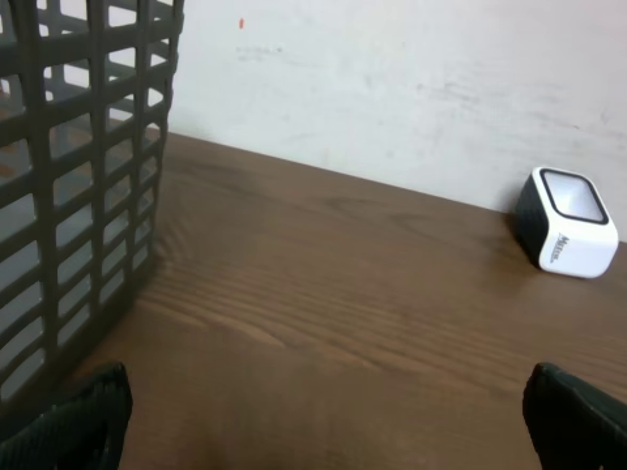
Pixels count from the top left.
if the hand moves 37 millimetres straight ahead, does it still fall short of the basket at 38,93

yes

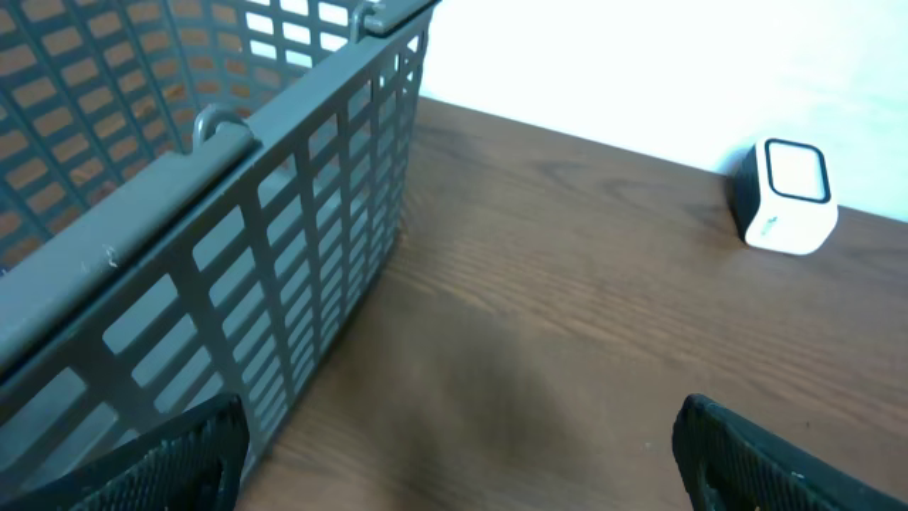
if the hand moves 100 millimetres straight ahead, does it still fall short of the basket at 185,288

no

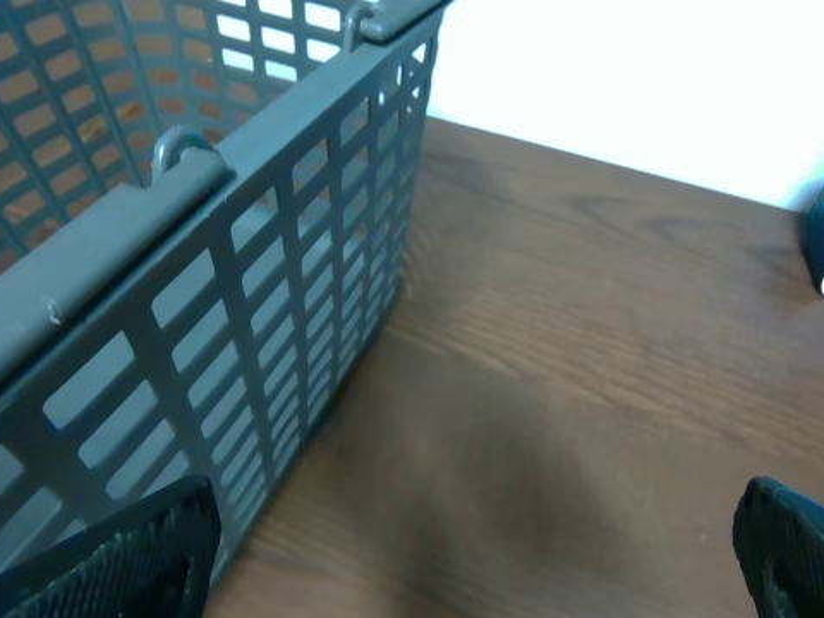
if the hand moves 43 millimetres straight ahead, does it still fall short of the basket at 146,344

yes

